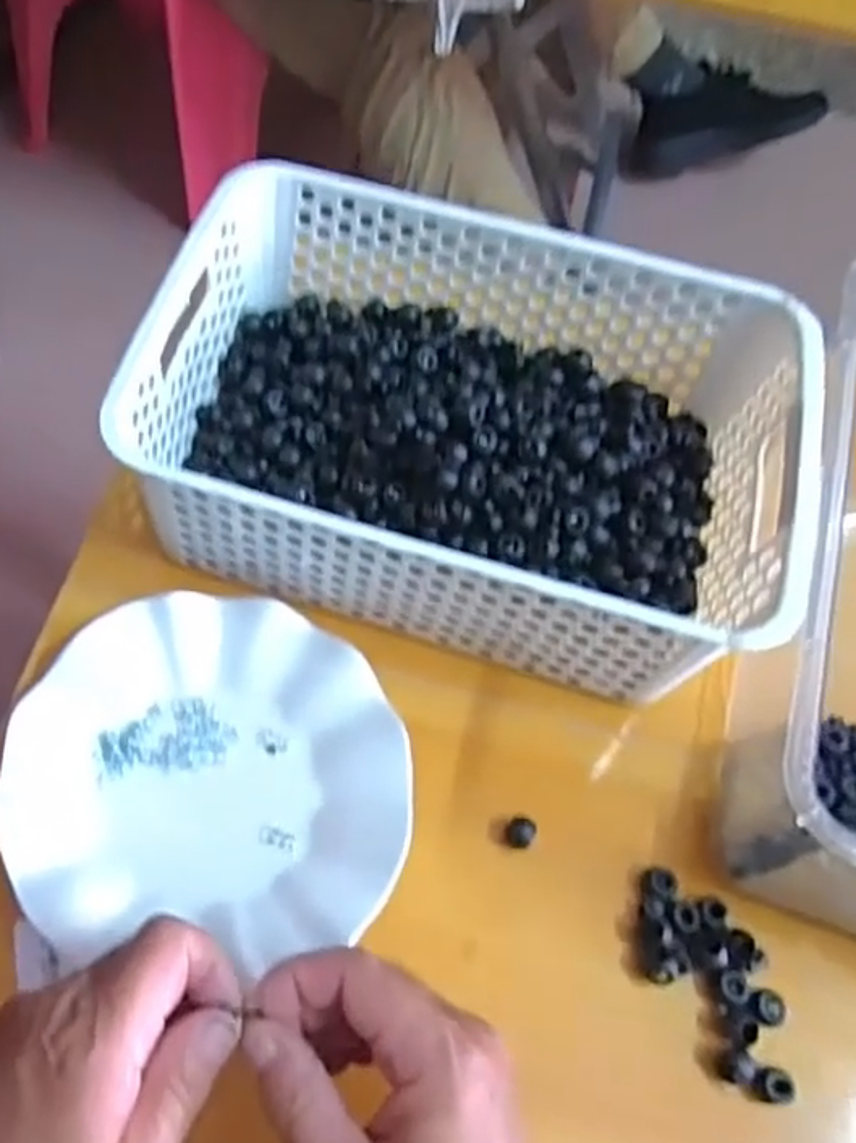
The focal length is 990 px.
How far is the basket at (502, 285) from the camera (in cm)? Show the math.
Opposite edges: (123, 352), (817, 530)
Actual size ≈ 37.0 cm
Size in the image = √((817 - 123)² + (530 - 352)²) = 716 px
Distance from the camera = focal length · actual size / size in the image = 990 · 37.0 / 716 = 51.2 cm
